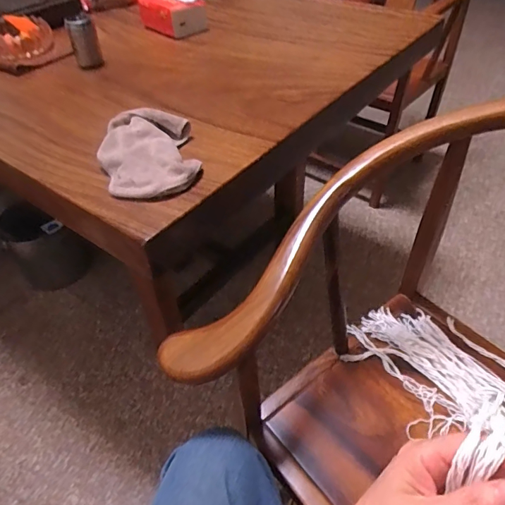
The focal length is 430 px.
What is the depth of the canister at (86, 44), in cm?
76.3
